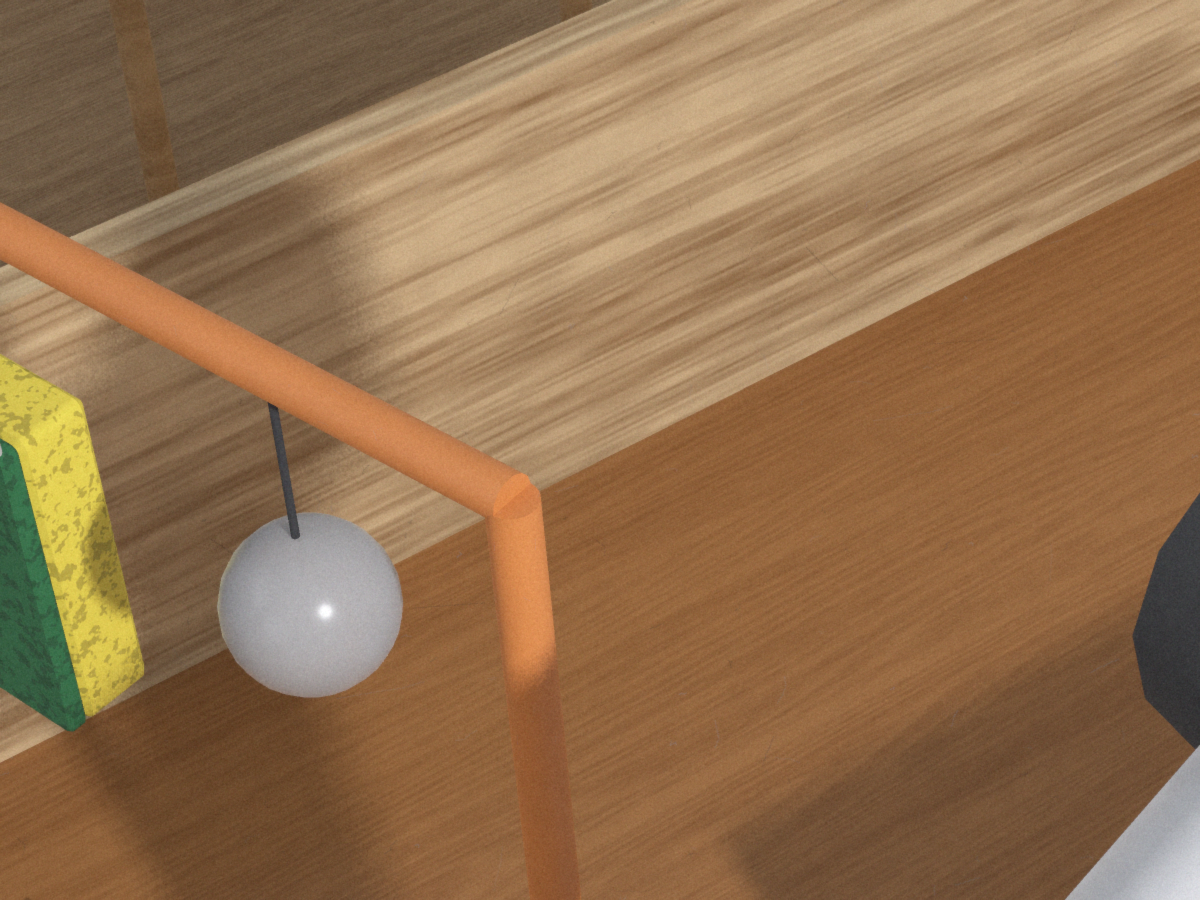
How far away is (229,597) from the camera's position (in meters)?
0.718

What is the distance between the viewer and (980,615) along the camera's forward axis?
1.271 metres

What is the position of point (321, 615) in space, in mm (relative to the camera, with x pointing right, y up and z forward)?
(-63, -37, 709)

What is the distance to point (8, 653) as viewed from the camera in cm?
85.7

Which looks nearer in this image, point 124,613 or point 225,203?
point 124,613

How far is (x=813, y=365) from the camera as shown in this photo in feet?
4.563

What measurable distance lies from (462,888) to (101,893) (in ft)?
0.451

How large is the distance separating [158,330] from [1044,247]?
81.1cm

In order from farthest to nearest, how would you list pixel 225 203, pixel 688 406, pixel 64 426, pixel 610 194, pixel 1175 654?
pixel 688 406
pixel 610 194
pixel 225 203
pixel 64 426
pixel 1175 654

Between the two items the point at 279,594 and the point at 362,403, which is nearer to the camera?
the point at 362,403

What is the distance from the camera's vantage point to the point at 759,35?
126.6 cm

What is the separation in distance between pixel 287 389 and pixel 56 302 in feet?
1.575

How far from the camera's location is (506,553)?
650 mm

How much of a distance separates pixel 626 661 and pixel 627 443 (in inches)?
5.04

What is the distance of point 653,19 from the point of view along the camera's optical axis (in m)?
1.227

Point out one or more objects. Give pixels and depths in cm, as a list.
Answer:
- ball (310, 605): 70.9 cm

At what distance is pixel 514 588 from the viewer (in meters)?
0.657

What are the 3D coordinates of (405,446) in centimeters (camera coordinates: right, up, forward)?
(-4.0, 0.1, 65.5)
